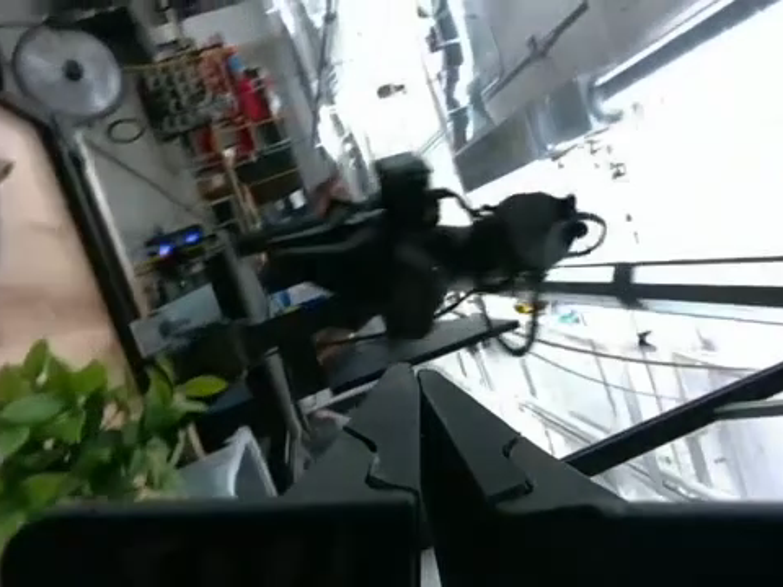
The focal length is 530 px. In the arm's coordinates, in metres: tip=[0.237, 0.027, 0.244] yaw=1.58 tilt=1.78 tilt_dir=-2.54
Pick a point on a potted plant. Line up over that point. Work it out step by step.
Potted plant: at (95, 441)
Going straight down, the gripper lands: left of the picture
Error right in the picture ≈ -0.052 m (as if seen from straight overhead; perspective puts the point's pixel right of the landing spot)
Error up in the picture ≈ 0.194 m
Picture right, in the arm's axes = (cos(yaw), sin(yaw)) = (cos(1.58), sin(1.58)) = (-0.009, 1.000)
Picture up, in the arm's axes = (-sin(yaw), cos(yaw)) = (-1.000, -0.009)
Move = error right × picture right + error up × picture up = -0.052 × (-0.009, 1.000) + 0.194 × (-1.000, -0.009) = (-0.194, -0.054) m
Target = tip + move = (0.237, 0.027) + (-0.194, -0.054) = (0.043, -0.027) m
Distance to move = √((-0.194)² + (-0.054)²) = 0.201 m
Lined up to begin with (within 0.02 m)? 0.201 ≥ 0.02, so no
